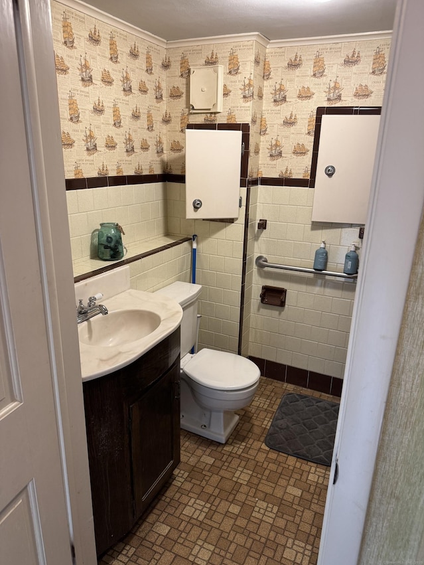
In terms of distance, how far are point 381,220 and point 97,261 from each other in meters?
1.76

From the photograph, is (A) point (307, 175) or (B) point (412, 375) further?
(A) point (307, 175)

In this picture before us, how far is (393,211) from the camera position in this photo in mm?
576

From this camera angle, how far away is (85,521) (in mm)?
1290

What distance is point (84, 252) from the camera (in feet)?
7.06

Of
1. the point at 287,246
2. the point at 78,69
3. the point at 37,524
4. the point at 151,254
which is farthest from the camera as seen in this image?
the point at 287,246

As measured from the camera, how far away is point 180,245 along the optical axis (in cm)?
269

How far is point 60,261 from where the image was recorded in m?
1.03

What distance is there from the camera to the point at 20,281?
0.88m

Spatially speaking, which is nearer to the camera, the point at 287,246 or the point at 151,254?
the point at 151,254

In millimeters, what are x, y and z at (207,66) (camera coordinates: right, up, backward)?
(-29, 1352, -2475)

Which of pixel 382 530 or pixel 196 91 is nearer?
pixel 382 530

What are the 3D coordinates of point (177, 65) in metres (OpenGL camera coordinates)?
(-0.22, 1.40, -2.55)

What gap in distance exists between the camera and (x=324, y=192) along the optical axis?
2560mm

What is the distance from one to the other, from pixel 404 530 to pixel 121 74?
2.40 metres

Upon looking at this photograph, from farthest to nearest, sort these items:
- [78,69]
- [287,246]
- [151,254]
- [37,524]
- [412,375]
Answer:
1. [287,246]
2. [151,254]
3. [78,69]
4. [37,524]
5. [412,375]

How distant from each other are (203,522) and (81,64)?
7.61 ft

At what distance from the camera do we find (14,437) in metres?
0.92

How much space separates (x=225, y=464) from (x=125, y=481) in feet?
2.54

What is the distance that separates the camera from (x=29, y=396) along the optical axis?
3.13ft

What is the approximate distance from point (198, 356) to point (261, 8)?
1.90 meters

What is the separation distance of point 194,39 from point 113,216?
122cm

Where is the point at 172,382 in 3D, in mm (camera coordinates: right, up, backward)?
(-187, -478, -1891)
